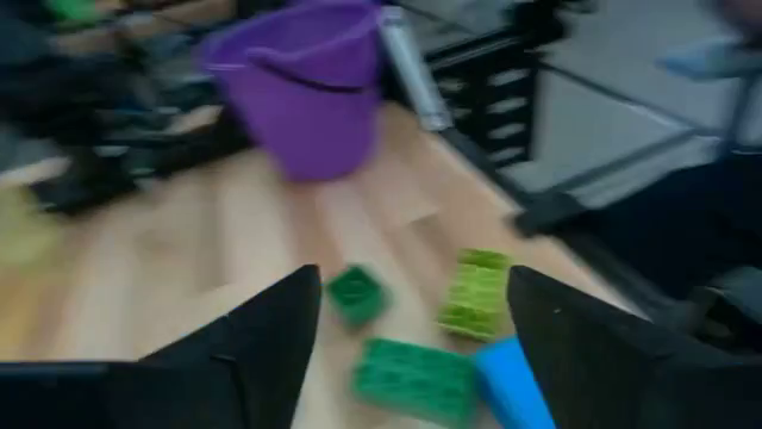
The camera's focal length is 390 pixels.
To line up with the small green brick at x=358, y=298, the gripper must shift left.
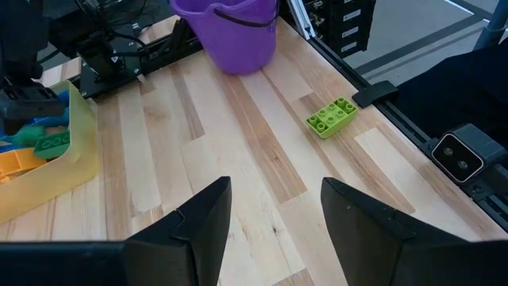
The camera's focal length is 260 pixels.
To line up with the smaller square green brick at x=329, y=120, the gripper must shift right.
